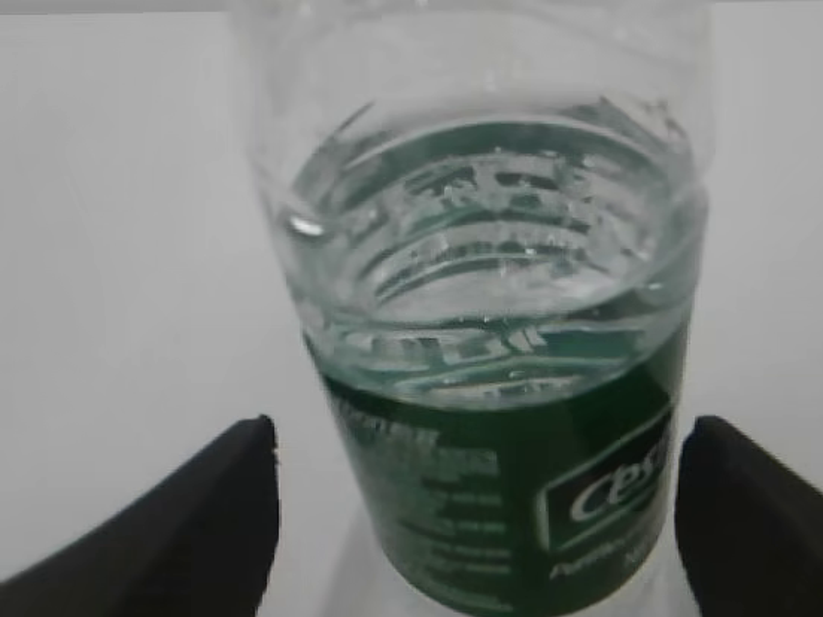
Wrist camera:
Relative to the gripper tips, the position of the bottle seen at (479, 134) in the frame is higher.
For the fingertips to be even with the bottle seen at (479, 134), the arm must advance 19.1 centimeters.
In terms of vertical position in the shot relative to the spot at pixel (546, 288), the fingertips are further down.
